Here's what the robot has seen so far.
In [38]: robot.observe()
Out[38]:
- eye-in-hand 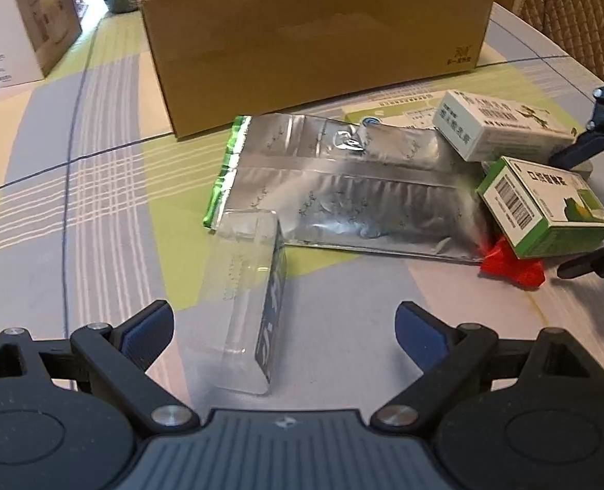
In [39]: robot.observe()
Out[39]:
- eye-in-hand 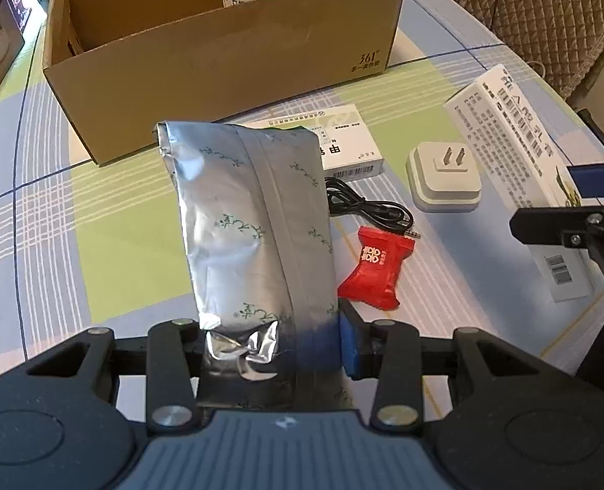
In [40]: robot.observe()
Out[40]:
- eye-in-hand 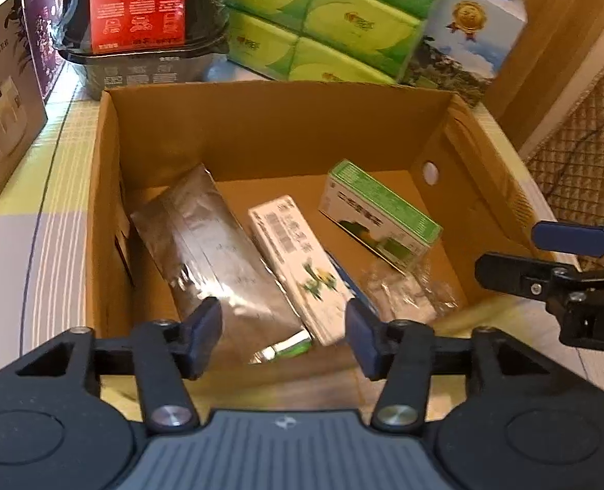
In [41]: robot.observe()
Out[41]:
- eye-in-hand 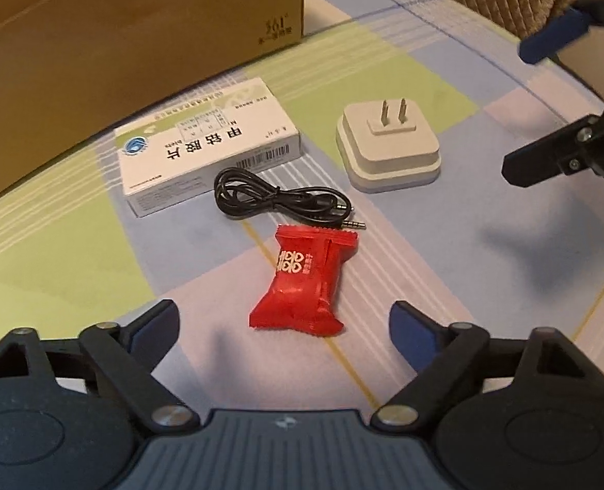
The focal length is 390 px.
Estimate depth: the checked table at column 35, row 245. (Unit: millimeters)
229

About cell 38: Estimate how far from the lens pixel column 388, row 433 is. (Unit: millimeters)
60

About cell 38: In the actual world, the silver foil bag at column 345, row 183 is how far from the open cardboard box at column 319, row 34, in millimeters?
140

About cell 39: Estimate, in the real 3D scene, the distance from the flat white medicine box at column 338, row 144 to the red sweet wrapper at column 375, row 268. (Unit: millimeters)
119

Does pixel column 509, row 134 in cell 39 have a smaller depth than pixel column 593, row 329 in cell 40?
no

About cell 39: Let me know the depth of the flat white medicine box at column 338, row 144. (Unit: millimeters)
329

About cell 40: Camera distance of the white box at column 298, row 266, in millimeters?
297

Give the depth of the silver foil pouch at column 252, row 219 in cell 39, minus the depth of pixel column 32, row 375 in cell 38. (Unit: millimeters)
57

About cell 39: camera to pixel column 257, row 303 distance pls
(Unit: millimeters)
110

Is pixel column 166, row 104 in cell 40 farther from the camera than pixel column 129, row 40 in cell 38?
no

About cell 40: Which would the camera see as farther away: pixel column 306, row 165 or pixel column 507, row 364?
pixel column 306, row 165

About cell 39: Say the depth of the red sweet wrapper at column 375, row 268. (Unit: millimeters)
279

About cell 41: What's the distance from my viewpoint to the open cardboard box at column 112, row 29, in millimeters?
213

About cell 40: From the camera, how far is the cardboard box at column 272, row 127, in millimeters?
335

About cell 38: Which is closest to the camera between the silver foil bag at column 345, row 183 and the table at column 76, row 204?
silver foil bag

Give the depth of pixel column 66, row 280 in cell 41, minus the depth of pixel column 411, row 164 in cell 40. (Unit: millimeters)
-232

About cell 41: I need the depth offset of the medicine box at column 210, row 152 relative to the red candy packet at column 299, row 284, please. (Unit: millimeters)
43

